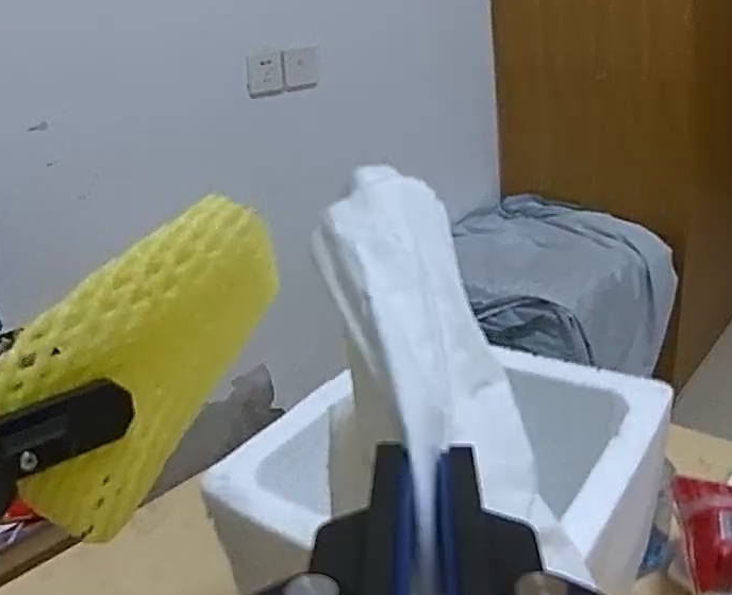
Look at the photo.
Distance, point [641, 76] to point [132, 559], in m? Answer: ~1.554 m
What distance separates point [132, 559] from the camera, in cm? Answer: ~46.4 cm
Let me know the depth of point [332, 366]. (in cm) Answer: ~158.2 cm
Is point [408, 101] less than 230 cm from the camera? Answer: yes
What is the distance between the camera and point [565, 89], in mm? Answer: ~1659 mm
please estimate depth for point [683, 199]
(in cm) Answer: ~152.7 cm
